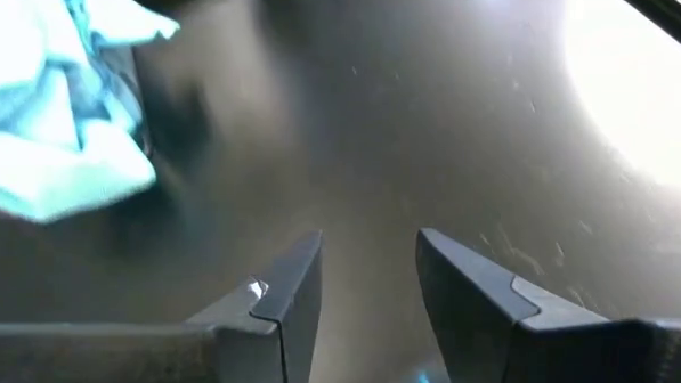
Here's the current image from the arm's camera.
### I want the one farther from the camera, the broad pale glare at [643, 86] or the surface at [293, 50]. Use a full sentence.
Between the broad pale glare at [643, 86] and the surface at [293, 50], the one lying at greater depth is the surface at [293, 50].

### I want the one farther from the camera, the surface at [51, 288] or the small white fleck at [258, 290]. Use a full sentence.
Between the surface at [51, 288] and the small white fleck at [258, 290], the one lying at greater depth is the surface at [51, 288].

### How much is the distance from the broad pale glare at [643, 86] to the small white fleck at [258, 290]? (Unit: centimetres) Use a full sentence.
The segment joining the broad pale glare at [643, 86] and the small white fleck at [258, 290] has a length of 40.8 cm.

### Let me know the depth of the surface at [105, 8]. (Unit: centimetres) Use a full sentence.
The camera sees the surface at [105, 8] at a depth of 31.3 cm.

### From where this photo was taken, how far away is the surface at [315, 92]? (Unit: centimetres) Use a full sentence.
Along the camera's viewing axis, the surface at [315, 92] is 37.4 cm out.

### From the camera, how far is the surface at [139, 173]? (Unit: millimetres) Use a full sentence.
From the lens, the surface at [139, 173] is about 285 mm away.

